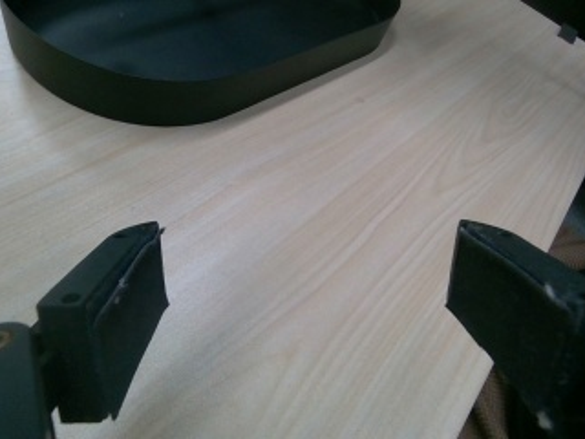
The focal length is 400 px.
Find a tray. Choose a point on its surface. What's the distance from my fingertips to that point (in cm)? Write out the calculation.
Where the fingertips would meet: pixel (302, 246), depth ≈ 11.4 cm
Tray: pixel (150, 61), depth ≈ 23.1 cm
Forward = object depth − fingertip depth = 23.1 − 11.4 = 11.7 cm
Right of the fingertips ≈ -7.9 cm
Down from the fingertips ≈ -10.0 cm
Distance = √(forward² + right² + down²) = √(11.7² + (-7.9)² + (-10.0)²) = 17.3 cm
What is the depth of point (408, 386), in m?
0.166
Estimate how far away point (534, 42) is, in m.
0.428
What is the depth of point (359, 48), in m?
0.289
